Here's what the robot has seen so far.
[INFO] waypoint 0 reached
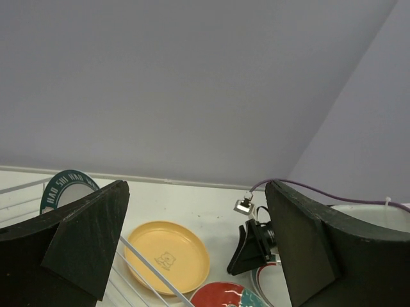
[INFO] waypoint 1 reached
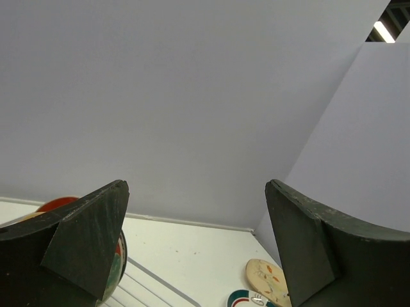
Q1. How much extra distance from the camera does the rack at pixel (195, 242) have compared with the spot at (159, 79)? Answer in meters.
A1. 0.170

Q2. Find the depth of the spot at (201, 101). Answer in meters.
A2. 0.786

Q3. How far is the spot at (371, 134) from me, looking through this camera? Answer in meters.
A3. 0.863

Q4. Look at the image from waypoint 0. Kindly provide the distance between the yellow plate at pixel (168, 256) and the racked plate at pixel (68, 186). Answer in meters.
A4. 0.271

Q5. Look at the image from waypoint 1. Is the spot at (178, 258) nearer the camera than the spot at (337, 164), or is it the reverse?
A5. spot at (178, 258)

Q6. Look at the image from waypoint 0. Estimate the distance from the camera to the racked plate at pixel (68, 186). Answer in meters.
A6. 0.450

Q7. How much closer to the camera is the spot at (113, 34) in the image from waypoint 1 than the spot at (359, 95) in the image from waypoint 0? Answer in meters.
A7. 0.272

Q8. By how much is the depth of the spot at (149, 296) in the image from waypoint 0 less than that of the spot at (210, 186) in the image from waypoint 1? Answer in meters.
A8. 0.488

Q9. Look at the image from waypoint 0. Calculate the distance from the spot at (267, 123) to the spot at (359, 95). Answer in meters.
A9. 0.340

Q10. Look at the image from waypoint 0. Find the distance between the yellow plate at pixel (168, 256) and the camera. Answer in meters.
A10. 0.576

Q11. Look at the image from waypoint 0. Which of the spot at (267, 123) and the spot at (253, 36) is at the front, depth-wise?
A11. spot at (253, 36)

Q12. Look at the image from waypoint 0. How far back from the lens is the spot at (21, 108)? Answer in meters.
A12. 0.589

